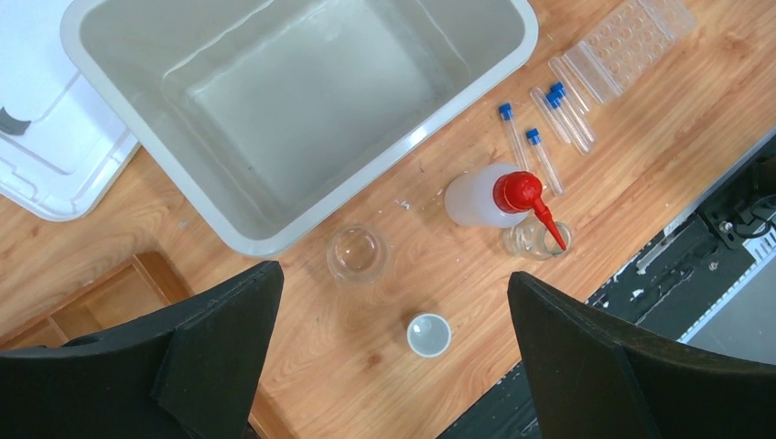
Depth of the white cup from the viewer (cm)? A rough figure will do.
Close to 41 cm.
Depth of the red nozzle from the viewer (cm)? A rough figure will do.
Close to 30 cm.
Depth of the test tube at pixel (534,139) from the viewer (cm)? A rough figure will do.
Close to 45 cm.
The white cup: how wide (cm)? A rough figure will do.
Just about 4 cm.
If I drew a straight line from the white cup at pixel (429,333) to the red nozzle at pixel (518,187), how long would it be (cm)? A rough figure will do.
Somewhere around 19 cm.
